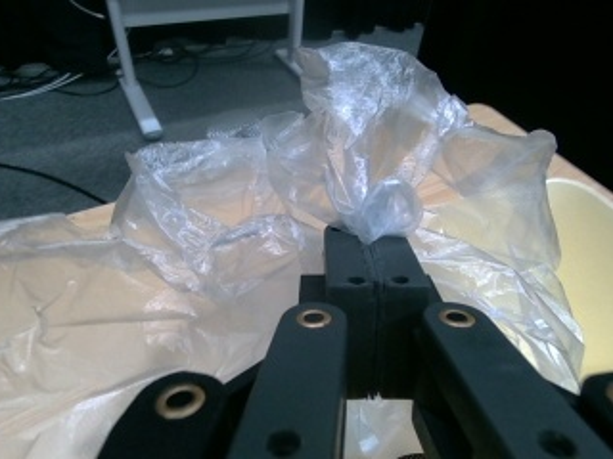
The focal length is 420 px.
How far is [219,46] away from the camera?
206.0 centimetres

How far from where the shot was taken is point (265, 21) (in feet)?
6.87

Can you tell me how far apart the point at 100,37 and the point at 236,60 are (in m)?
0.59

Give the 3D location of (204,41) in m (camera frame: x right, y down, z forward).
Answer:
(-0.507, -0.936, 2.072)

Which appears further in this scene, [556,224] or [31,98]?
[31,98]

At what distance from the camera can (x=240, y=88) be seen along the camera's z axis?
182.4 centimetres

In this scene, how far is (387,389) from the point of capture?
0.275 feet

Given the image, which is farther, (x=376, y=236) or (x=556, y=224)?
(x=556, y=224)

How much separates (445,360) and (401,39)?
2.66m

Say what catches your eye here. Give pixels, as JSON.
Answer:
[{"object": "bag", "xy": [363, 163]}]

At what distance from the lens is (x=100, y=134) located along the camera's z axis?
1512mm

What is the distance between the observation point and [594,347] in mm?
319

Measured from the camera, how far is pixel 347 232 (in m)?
0.11

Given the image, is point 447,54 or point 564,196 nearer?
point 564,196

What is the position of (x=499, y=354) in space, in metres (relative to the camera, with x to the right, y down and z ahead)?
(0.029, 0.019, 0.062)

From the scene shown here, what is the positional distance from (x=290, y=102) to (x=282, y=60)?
33.7 centimetres

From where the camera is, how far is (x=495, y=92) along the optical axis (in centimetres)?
121.4
